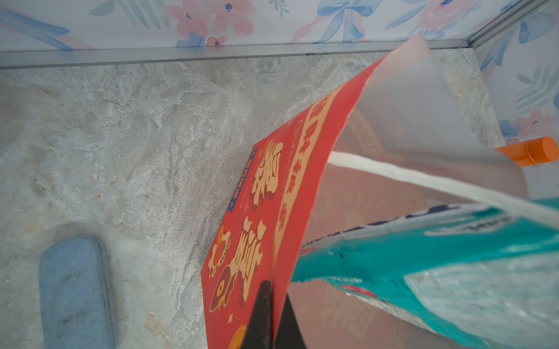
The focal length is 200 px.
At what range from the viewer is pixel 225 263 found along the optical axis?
0.597 feet

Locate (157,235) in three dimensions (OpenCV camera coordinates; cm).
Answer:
(-18.1, 8.2, 30.2)

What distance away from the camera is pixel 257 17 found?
35.7 cm

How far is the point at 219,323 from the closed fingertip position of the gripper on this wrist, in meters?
0.07

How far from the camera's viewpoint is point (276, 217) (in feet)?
0.35

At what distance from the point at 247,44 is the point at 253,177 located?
32.6 centimetres

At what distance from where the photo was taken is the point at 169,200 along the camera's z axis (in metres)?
0.31

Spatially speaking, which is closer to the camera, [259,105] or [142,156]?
[142,156]

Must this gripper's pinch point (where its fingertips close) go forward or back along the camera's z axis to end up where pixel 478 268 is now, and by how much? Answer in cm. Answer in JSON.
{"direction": "back", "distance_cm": 2.2}

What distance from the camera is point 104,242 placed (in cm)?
28.4

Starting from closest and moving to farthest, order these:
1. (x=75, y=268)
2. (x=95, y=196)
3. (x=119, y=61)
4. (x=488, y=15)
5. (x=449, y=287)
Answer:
(x=449, y=287)
(x=75, y=268)
(x=95, y=196)
(x=119, y=61)
(x=488, y=15)

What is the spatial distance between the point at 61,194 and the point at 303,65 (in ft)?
1.51

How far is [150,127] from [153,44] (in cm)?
15.1

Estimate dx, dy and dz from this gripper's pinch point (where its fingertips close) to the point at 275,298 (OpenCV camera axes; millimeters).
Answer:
(1, -6, -15)

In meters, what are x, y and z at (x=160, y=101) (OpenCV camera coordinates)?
(-0.195, -0.124, 0.332)

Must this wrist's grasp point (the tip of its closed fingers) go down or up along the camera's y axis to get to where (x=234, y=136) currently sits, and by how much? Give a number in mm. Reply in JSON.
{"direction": "up", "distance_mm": 123}

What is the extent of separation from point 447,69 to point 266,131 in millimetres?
544

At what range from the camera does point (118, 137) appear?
1.012 ft

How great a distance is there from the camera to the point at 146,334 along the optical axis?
281 millimetres

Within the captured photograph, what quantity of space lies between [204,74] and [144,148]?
162mm

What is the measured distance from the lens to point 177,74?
34.6 cm

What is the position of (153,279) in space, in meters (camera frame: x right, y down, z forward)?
(-0.182, 0.140, 0.293)

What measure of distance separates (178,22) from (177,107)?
130 mm

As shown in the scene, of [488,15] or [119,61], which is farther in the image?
[488,15]

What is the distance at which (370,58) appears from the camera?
1.524 ft

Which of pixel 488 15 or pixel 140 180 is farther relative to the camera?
pixel 488 15

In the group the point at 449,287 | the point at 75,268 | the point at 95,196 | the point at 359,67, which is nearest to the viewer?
the point at 449,287
